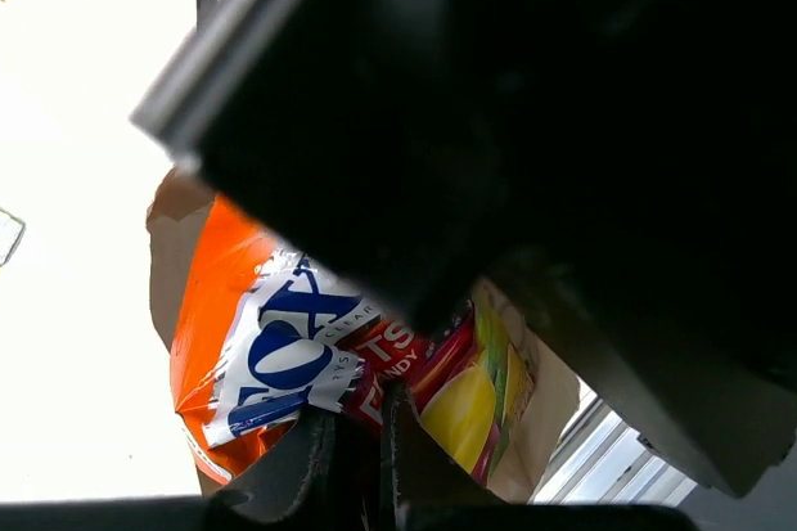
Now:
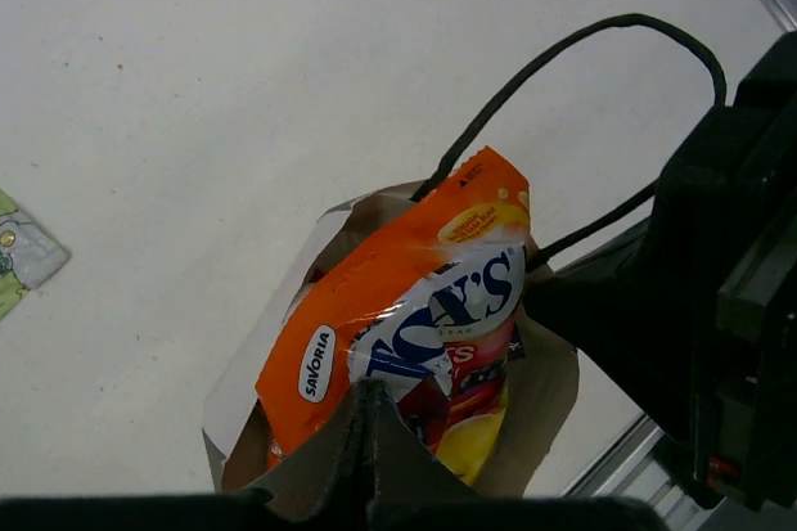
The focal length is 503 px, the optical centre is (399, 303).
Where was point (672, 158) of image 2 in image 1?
moved
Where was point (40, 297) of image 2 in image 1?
[12, 271]
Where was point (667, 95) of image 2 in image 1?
out of view
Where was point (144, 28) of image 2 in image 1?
out of view
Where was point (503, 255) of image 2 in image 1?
moved
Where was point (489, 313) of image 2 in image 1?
moved
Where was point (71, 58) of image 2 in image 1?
out of view
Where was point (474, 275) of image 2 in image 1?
moved
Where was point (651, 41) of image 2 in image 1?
out of view
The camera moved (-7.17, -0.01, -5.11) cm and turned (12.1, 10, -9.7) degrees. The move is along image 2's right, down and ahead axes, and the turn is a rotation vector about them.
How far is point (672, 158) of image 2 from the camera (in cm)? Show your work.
In image 1: it moved, so can't triangulate
Depth by eye ~ 9.0 cm
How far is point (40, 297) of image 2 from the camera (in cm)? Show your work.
In image 1: (12, 271)
Lens distortion: small
Corrected for the turn = (12, 271) rotated by (-12.1, -10, 9.7) degrees = (-144, 297)
Disparity in x = -144 - 40 = -184 px
Pixels from centre = -144 - 399 = -543 px
Depth = (focal length * move right - pixels from centre * move ahead) / disparity = (503 * (-7.17) - (-543) * (-5.11)) / (-184) = (-3606.51 - 2774.73) / (-184) = -6381.24 / (-184) = 34.7 cm
